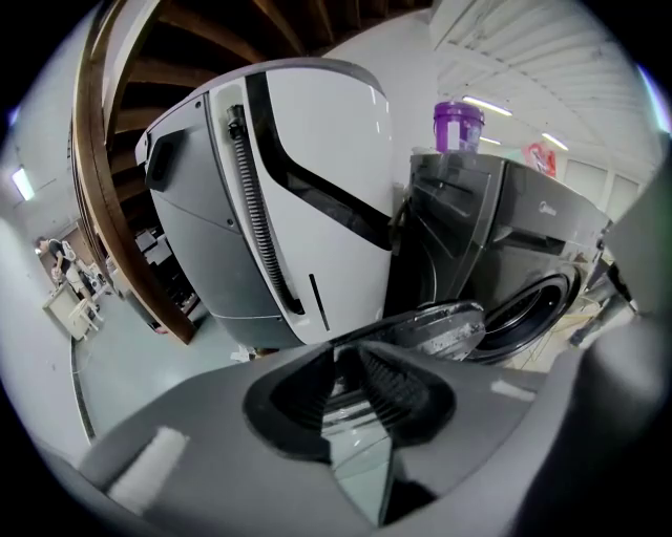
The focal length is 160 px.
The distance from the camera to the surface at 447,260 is 12.0in.
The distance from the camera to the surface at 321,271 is 14.6in.
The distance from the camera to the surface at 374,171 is 11.8in.
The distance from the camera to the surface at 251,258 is 12.9in.
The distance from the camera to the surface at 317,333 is 19.6in.
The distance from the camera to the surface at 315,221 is 12.1in.
